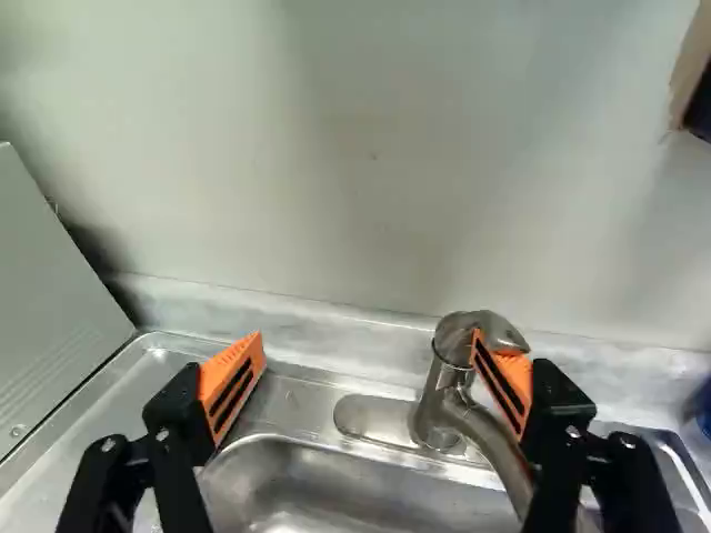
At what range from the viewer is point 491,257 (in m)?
0.296

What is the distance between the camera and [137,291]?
42.4 cm

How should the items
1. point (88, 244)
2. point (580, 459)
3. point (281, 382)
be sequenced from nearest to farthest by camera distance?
point (580, 459), point (281, 382), point (88, 244)

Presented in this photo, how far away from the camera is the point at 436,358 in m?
0.243

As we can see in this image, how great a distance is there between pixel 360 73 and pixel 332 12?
0.150 ft

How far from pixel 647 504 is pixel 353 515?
407mm

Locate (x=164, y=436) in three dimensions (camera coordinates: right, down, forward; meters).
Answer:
(-0.078, 0.062, 0.100)

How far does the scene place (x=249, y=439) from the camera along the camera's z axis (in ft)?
1.063

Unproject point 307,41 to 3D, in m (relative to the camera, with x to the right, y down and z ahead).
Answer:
(-0.050, -0.198, 0.218)

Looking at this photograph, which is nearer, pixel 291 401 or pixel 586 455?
pixel 586 455

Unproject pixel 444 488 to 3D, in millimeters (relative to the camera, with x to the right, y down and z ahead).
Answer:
(88, 237, 293)

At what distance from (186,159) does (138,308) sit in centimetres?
29.2

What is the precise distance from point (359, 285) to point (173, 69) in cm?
29.9

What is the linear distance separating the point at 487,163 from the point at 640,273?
0.677 feet

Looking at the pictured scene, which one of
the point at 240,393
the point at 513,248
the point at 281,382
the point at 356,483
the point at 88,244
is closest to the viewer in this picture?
the point at 240,393

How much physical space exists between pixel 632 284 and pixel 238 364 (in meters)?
0.387

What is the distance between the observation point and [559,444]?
98 millimetres

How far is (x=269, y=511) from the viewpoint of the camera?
0.379 m

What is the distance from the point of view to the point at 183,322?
0.434m

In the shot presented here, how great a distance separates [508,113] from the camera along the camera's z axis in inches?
8.63

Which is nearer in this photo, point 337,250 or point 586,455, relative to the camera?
point 586,455

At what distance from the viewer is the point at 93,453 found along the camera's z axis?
93 mm

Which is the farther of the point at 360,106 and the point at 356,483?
the point at 356,483
